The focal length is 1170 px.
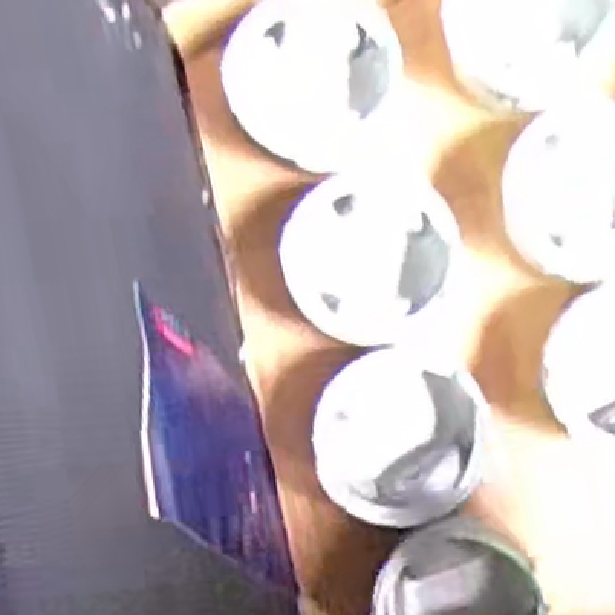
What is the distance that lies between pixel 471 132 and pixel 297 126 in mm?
118

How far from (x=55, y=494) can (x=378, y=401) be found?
31.7cm

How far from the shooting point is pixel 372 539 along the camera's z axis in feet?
2.627

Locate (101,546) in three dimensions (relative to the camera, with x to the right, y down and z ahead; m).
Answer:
(-0.082, 0.096, 0.485)

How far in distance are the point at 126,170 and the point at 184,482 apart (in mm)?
170

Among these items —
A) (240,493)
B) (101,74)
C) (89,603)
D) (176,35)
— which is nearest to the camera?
(89,603)

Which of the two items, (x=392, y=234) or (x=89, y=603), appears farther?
(x=392, y=234)

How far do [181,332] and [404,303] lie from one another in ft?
0.472

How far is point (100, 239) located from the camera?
577 mm

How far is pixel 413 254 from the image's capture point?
2.472ft

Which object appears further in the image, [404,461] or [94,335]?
[404,461]

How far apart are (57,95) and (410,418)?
0.311 metres

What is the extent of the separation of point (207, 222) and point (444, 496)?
0.242 m

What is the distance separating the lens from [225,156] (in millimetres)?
803

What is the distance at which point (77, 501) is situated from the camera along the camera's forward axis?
0.470m

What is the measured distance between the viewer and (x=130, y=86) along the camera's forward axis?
2.260 ft

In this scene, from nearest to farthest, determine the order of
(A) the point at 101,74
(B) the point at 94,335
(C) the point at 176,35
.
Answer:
(B) the point at 94,335
(A) the point at 101,74
(C) the point at 176,35

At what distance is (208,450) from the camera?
0.675 metres

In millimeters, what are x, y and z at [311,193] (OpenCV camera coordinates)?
(3, -70, 726)

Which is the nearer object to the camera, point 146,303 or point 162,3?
point 146,303

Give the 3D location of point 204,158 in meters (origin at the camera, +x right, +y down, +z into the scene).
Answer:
(-0.069, -0.101, 0.800)

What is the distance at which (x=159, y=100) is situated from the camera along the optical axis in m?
0.742

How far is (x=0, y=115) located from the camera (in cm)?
47.5
